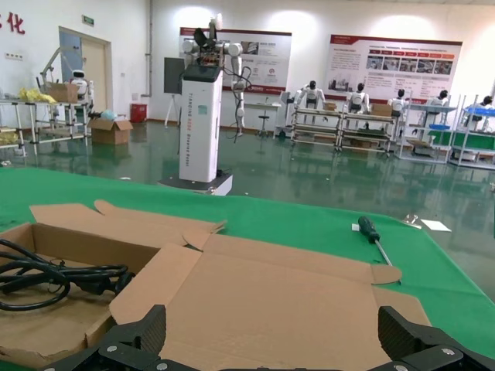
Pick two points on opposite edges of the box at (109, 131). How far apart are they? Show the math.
True span ≈ 61.3 cm
Edge pixels: (92, 130), (129, 133)
Span in the image = √((129 − 92)² + (133 − 130)²) = 37 px
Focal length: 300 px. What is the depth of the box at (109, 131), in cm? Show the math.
Depth = focal length × true span ÷ span in the image = 300 × 61.3 ÷ 37 = 497.0 cm
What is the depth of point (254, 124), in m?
6.71
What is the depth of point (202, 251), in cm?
47.7
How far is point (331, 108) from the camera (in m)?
6.05
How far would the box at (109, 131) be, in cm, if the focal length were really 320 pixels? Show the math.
Depth = focal length × true span ÷ span in the image = 320 × 61.3 ÷ 37 = 530.2 cm
